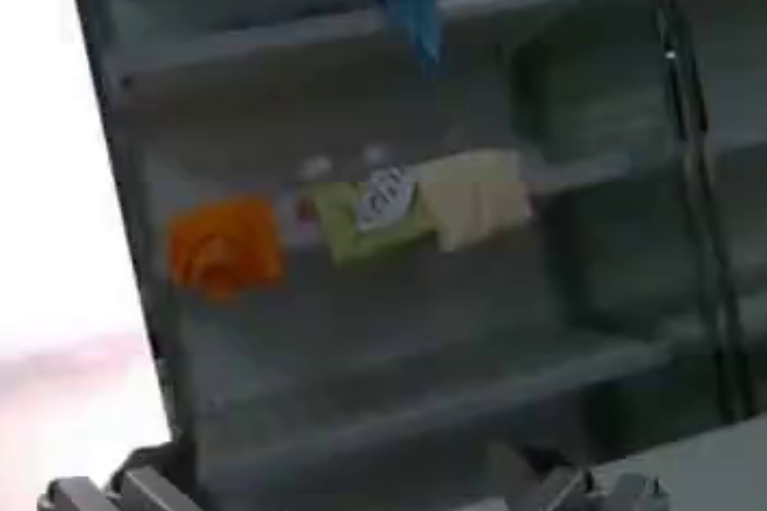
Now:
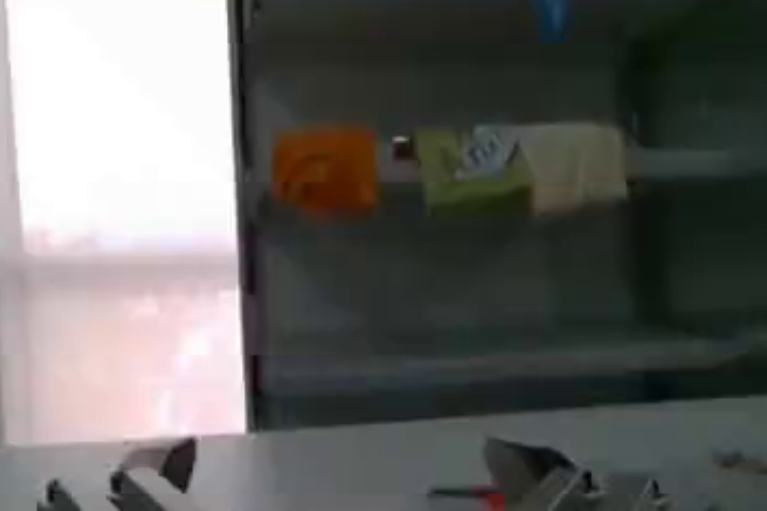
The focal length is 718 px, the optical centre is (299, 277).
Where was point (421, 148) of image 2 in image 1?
[320, 205]
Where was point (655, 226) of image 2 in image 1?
[568, 229]
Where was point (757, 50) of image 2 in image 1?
[631, 49]
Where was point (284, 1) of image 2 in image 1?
[155, 74]
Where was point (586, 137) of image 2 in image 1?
[484, 167]
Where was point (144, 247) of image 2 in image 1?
[58, 340]
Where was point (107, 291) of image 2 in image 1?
[27, 392]
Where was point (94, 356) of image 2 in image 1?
[26, 462]
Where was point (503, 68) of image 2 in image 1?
[392, 96]
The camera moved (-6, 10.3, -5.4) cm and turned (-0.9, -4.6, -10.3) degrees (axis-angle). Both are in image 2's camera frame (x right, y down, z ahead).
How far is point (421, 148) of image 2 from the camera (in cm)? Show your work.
Match in image 1: (320, 205)
Lens distortion: small
Without the rotation = (320, 205) rotated by (0.9, 4.6, 10.3) degrees = (391, 203)
Disparity in y = 203 - 148 = 55 px
Pixels from centre = 203 - 277 = -74 px
Depth = (focal length * move down - pixels from centre * move ahead) / disparity = (718 * 10.3 - (-74) * (-5.4)) / 55 = (7395.4 - 399.6) / 55 = 6995.8 / 55 = 127.2 cm
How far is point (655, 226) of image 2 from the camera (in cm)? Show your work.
Match in image 1: (568, 229)
Lens distortion: small
Without the rotation = (568, 229) rotated by (0.9, 4.6, 10.3) degrees = (641, 272)
Disparity in y = 272 - 226 = 46 px
Pixels from centre = 272 - 277 = -5 px
Depth = (focal length * move down - pixels from centre * move ahead) / disparity = (718 * 10.3 - (-5) * (-5.4)) / 46 = (7395.4 - 27) / 46 = 7368.4 / 46 = 160.2 cm
